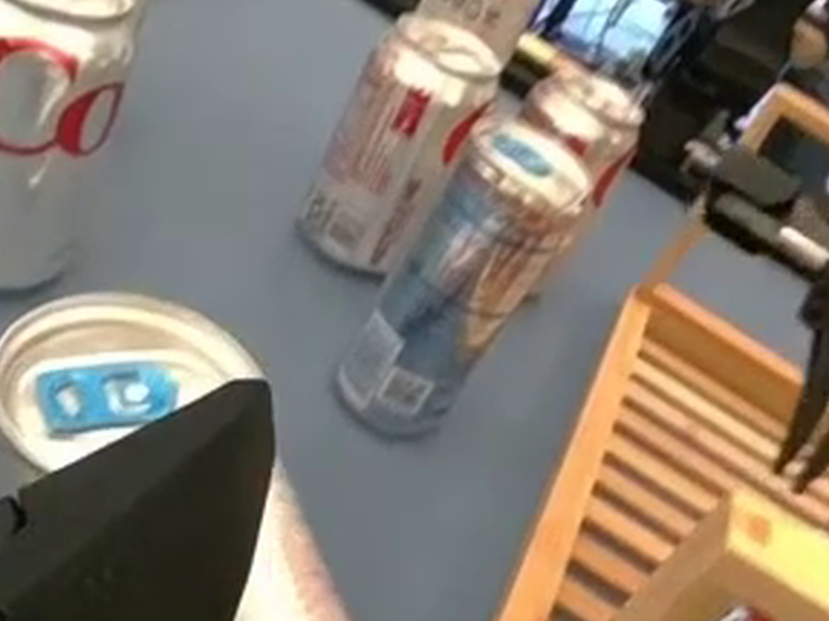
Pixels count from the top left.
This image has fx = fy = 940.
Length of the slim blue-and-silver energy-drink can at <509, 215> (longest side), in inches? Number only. 5.6
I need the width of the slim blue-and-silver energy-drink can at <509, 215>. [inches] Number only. 1.8
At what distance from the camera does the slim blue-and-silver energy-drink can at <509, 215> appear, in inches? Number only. 13.5
